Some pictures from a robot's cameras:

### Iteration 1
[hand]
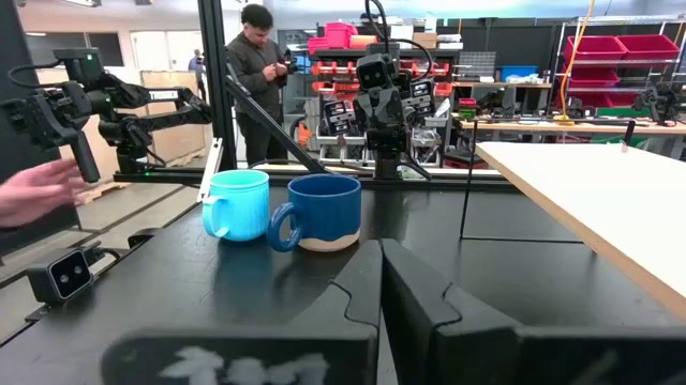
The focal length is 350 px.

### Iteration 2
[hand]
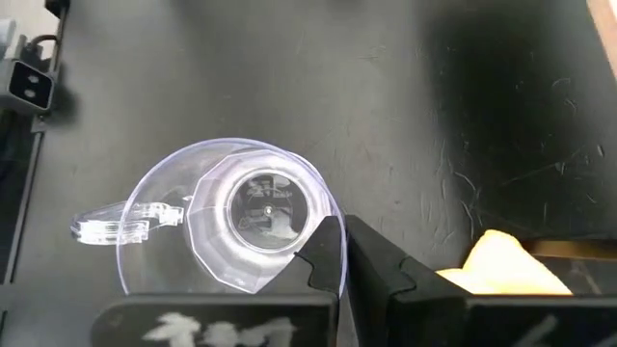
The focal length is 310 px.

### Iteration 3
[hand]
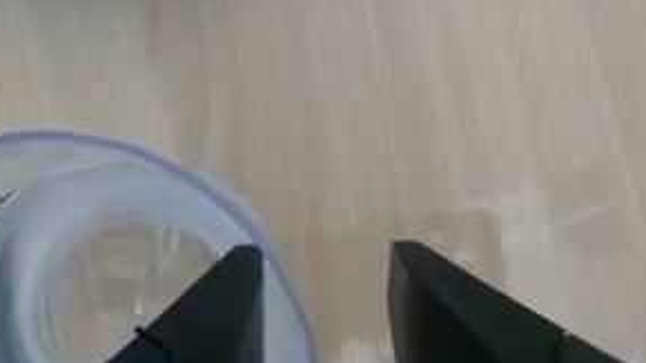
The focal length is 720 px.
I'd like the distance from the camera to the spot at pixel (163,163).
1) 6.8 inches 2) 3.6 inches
1)
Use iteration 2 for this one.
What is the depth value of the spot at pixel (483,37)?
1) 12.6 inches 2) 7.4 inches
1)
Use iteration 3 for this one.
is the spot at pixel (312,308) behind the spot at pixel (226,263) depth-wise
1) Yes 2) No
1)
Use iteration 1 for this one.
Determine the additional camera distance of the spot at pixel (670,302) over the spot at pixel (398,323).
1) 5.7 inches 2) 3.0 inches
2)
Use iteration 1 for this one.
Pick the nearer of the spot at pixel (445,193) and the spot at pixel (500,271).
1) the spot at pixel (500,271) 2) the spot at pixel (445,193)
1)
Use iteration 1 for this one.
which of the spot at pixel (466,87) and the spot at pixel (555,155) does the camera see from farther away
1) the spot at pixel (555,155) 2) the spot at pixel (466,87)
2)
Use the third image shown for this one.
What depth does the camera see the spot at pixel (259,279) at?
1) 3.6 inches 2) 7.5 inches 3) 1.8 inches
1)
